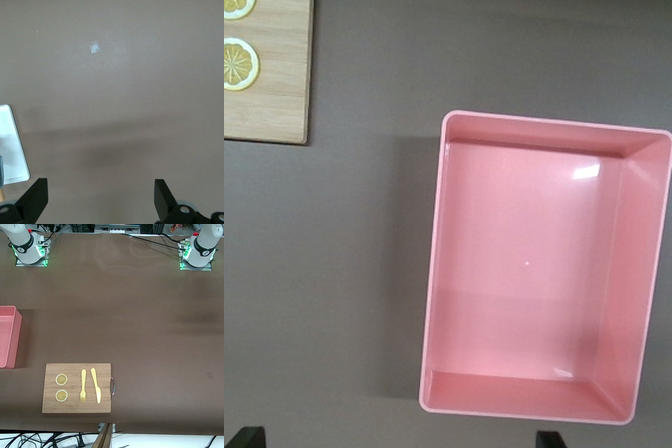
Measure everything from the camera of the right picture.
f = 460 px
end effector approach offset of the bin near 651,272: 332 millimetres.
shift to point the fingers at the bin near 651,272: 248 millimetres to the right, 21 millimetres up.
